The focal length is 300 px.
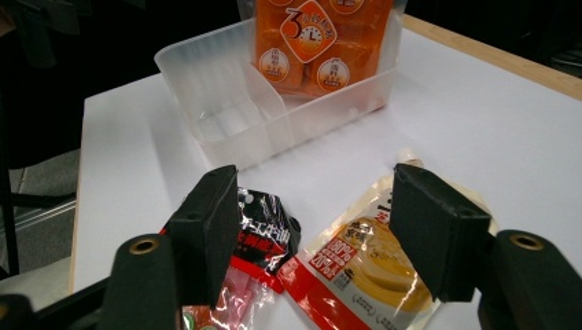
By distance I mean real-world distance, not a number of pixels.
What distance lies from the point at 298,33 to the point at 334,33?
1.50 inches

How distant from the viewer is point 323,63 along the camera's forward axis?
0.32 m

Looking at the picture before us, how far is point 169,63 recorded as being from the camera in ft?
1.07

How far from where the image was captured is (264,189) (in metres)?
0.28

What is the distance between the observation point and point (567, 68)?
1.44 m

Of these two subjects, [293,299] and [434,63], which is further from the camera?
[434,63]

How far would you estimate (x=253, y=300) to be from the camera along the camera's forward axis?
0.674ft

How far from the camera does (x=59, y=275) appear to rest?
341mm

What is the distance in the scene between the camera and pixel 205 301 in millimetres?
69

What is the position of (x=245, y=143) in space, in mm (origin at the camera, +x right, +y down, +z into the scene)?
(-42, -20, 277)

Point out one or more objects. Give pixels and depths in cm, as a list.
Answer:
- black packet [265, 230]: 23.3 cm
- pouch [364, 268]: 20.4 cm

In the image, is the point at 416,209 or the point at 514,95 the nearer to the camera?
the point at 416,209

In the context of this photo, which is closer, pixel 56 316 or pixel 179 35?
pixel 56 316

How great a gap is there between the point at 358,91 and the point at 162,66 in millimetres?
205

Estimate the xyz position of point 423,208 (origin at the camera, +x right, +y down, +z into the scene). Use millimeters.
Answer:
(37, 12, 82)

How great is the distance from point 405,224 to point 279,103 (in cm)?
20.8

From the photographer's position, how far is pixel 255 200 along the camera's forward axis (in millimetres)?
247

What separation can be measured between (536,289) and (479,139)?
11.02 inches
